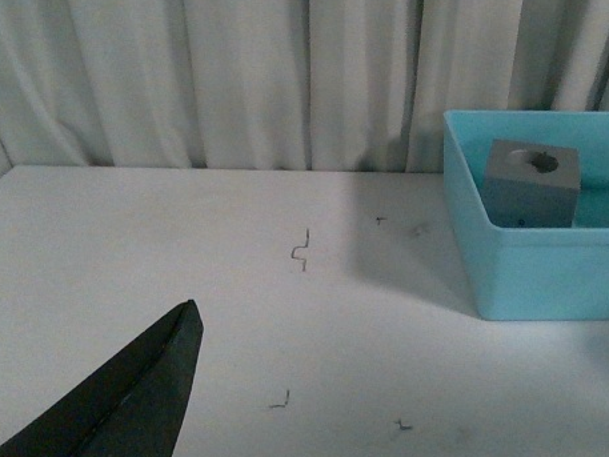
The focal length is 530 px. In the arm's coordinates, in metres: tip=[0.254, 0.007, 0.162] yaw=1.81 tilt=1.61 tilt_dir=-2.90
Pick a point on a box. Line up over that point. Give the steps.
Box: at (573, 268)
Going straight down, the gripper lands: below the image
Gap right in the image ≈ 0.171 m
Gap up in the image ≈ 0.266 m
Image right, in the arm's axes = (cos(yaw), sin(yaw)) = (cos(1.81), sin(1.81)) = (-0.237, 0.972)
Image up, in the arm's axes = (-sin(yaw), cos(yaw)) = (-0.972, -0.237)
Move = gap right × image right + gap up × image up = 0.171 × (-0.237, 0.972) + 0.266 × (-0.972, -0.237) = (-0.299, 0.103) m
Target = tip + move = (0.254, 0.007) + (-0.299, 0.103) = (-0.045, 0.110) m
Distance to move = √((-0.299)² + 0.103²) = 0.316 m
Already lined up (within 0.02 m)? 0.316 ≥ 0.02, so no
